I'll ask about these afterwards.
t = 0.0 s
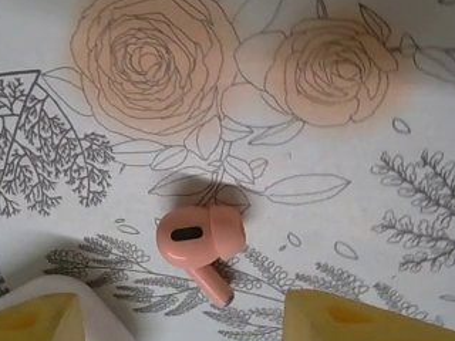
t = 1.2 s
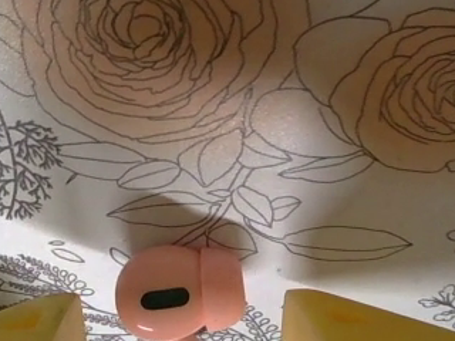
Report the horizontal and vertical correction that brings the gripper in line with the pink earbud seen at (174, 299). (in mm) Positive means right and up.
[-2, 4]
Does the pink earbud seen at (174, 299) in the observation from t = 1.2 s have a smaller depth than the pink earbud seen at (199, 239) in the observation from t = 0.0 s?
Yes.
